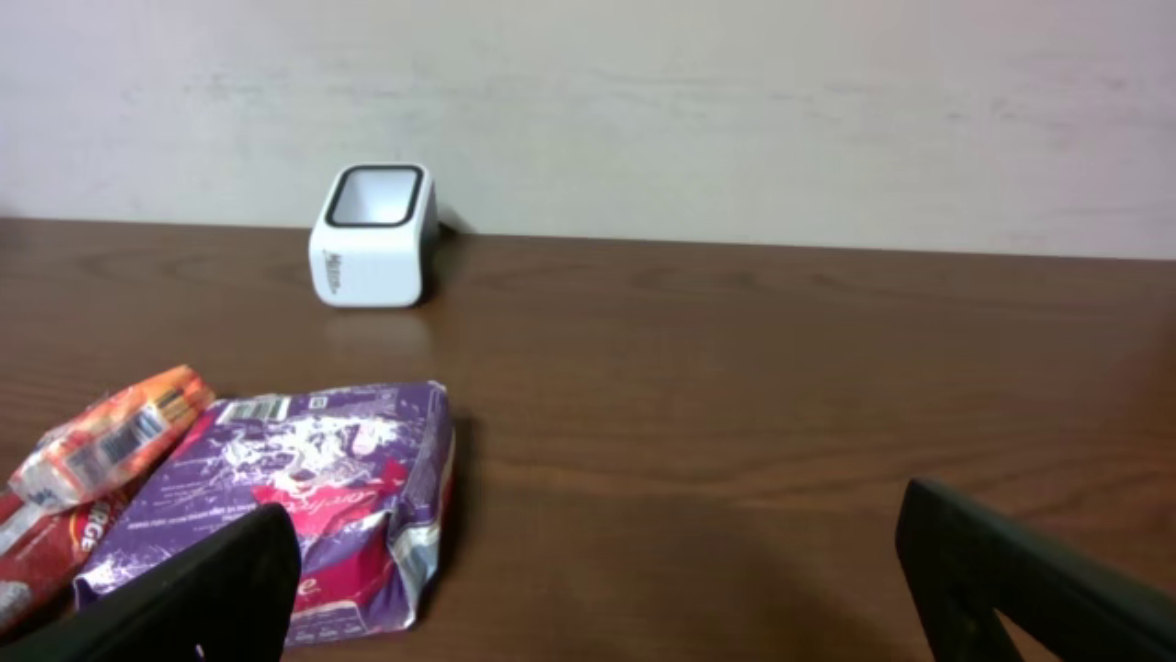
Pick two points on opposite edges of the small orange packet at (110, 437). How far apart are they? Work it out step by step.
Real span ~ 3.9 cm
Endpoints: (92, 407), (134, 477)
Span in the image = sqrt((134 - 92)**2 + (477 - 407)**2) = 82 px
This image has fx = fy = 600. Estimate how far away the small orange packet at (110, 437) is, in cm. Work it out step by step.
Distance from the camera = focal length * real span / span in the image = 600 * 3.9 / 82 = 28.5 cm
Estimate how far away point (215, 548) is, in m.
0.077
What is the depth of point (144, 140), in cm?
59.7
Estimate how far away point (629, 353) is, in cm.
42.9
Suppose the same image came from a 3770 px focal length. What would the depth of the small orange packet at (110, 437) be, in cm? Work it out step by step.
Distance from the camera = focal length * real span / span in the image = 3770 * 3.9 / 82 = 179.3 cm
